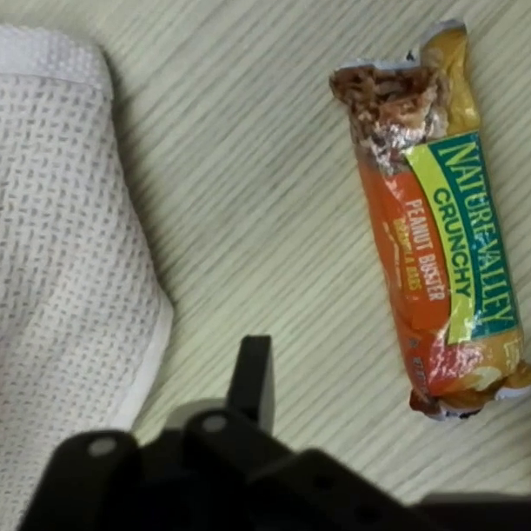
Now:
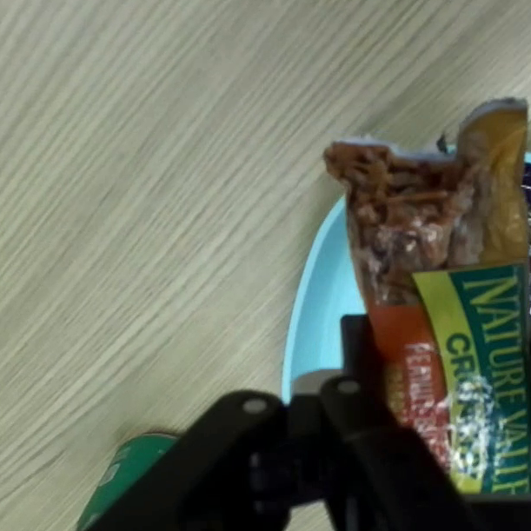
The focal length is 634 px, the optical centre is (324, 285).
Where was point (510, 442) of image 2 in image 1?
moved
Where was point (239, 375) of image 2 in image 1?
out of view
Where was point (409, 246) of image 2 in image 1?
moved
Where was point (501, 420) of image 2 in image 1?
moved
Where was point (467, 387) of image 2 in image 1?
moved
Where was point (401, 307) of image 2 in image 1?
moved
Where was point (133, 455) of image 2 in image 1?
out of view
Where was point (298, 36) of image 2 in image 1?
out of view
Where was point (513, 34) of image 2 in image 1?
out of view
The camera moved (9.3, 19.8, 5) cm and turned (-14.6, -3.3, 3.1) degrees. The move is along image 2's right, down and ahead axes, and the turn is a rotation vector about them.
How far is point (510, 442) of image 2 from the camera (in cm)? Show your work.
In image 1: it moved, so can't triangulate
Estimated depth ≈ 14.4 cm
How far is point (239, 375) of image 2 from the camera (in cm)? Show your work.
In image 1: out of view, so can't triangulate
Estimated depth ≈ 33.2 cm
